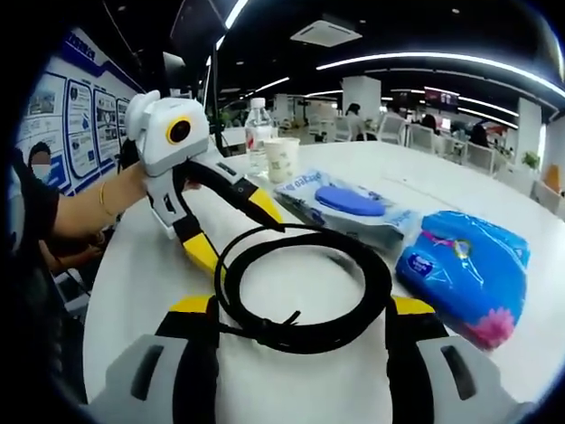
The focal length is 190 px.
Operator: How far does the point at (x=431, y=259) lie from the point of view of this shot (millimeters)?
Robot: The distance from the camera to the point at (x=431, y=259) is 118 mm.
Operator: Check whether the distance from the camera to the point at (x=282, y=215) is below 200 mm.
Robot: No.
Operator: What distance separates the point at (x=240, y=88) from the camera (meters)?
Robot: From the viewpoint of this photo, the point at (x=240, y=88) is 4.663 m away.
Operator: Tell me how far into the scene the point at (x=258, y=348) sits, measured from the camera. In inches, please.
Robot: Along the camera's viewing axis, the point at (x=258, y=348) is 4.2 in out.
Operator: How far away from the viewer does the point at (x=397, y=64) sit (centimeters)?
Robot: In this image, the depth of the point at (x=397, y=64) is roughly 291.3 cm.
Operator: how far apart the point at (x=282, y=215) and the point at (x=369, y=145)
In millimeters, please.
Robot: From the point at (x=282, y=215) to the point at (x=369, y=145) it is 764 mm.
